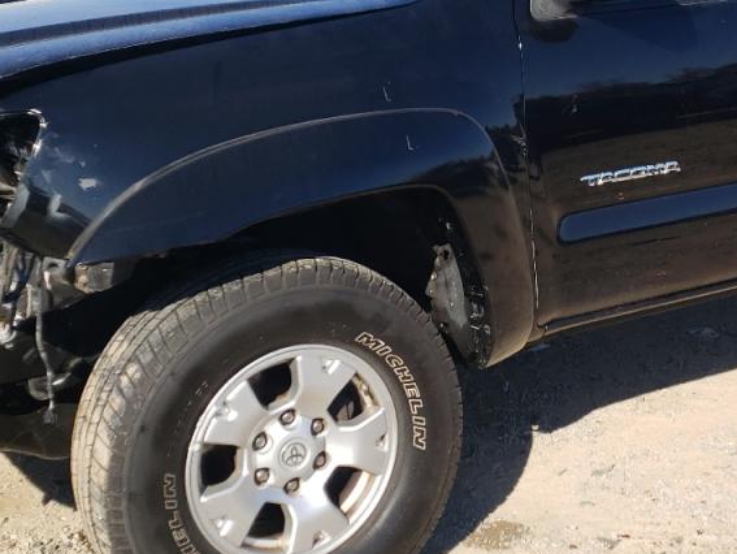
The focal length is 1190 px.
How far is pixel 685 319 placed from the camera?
4914 mm

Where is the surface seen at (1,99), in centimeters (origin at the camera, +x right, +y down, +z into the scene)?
(-74, -36, 251)

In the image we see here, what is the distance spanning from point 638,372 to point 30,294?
2.47 metres

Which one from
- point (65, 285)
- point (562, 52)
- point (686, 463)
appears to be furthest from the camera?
point (686, 463)

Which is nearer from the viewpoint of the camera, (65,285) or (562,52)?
(65,285)

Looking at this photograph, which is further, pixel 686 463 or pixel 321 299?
pixel 686 463

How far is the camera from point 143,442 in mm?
2596

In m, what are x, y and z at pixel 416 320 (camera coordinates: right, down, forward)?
(0.12, 0.10, 2.86)

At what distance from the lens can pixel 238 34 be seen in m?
2.73

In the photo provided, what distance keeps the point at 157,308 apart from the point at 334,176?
18.7 inches

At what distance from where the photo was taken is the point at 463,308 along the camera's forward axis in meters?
3.06

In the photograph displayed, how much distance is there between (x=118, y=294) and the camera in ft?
9.53

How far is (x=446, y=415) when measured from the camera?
9.64 ft

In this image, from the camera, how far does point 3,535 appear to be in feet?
11.4

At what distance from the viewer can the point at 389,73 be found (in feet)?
9.23

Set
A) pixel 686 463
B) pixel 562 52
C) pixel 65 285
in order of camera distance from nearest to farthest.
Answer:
pixel 65 285
pixel 562 52
pixel 686 463

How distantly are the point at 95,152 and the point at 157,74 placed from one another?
23 cm

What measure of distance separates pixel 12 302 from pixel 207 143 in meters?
0.52

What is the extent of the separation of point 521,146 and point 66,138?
1095 millimetres

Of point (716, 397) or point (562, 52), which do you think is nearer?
point (562, 52)

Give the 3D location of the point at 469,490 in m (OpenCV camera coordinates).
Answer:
(0.30, 0.63, 3.57)

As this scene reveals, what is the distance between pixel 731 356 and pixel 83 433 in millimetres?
2675

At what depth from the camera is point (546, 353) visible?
4650mm
